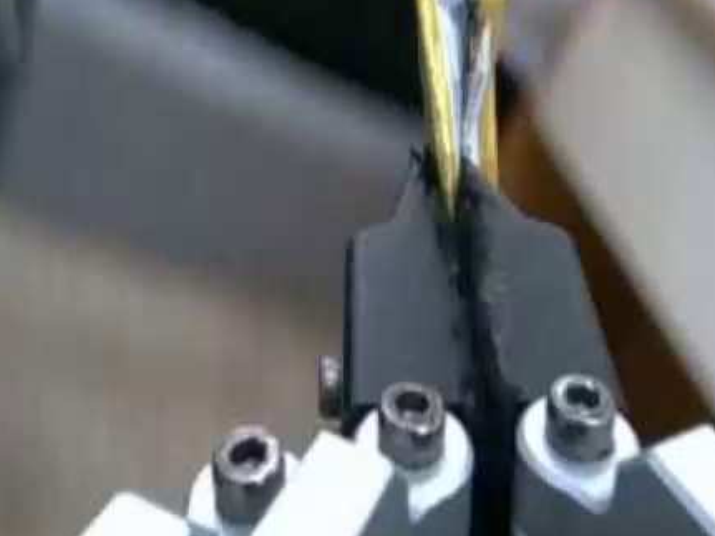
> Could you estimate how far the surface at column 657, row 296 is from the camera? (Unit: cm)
63.2
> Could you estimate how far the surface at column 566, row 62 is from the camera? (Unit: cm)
75.8
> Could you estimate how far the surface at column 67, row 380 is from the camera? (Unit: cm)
64.4
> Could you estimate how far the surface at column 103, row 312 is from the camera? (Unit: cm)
71.0
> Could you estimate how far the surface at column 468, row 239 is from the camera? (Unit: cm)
12.5
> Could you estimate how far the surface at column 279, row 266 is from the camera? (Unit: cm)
80.7
